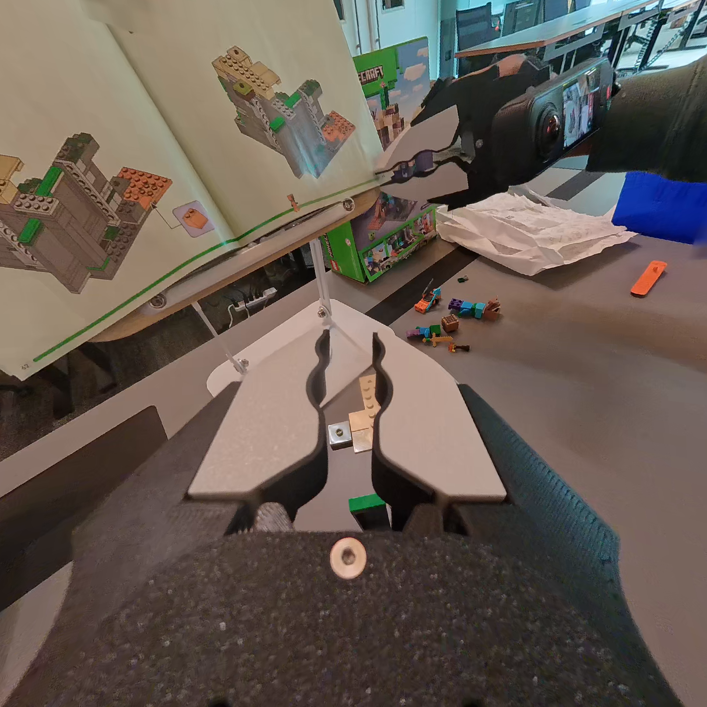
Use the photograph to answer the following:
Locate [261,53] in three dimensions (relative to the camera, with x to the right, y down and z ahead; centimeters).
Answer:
(-7.3, -23.9, 23.6)

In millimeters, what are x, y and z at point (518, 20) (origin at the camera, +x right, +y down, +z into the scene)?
(2224, -4491, 4004)

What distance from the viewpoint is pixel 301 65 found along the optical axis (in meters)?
0.256

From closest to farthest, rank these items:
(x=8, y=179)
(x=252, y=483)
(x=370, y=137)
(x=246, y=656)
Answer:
(x=246, y=656) < (x=252, y=483) < (x=8, y=179) < (x=370, y=137)

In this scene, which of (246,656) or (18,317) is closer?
(246,656)

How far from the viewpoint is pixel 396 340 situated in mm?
116

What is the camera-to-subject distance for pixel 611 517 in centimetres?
22.4

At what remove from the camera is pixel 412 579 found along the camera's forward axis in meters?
0.047

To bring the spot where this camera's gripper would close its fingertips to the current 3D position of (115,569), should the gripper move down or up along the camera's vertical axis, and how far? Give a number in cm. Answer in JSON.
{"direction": "down", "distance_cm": 4.6}

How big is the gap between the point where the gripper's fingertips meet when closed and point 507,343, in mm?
283

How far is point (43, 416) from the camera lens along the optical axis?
1.454 meters

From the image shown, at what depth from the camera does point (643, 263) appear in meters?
0.411

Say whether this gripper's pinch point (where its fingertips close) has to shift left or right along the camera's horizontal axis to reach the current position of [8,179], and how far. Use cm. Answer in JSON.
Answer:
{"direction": "left", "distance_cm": 20.6}

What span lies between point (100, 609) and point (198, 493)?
0.066ft

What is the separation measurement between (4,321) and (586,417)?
45.8 cm

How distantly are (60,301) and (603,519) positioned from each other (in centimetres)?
41.5

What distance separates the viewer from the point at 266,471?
67mm

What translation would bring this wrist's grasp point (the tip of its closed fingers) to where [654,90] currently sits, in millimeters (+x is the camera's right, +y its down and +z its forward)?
(216, -178, 68)

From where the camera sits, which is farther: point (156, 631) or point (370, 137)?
point (370, 137)

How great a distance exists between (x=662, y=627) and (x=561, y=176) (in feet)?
2.658

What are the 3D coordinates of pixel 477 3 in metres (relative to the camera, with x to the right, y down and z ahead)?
(1.766, -4.993, 4.227)

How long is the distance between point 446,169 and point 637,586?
0.348 m

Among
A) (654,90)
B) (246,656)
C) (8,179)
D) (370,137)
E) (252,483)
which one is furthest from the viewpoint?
(370,137)

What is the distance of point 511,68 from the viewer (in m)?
0.219

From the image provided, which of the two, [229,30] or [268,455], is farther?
[229,30]

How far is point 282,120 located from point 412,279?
0.955ft

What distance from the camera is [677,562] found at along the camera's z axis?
0.661 feet
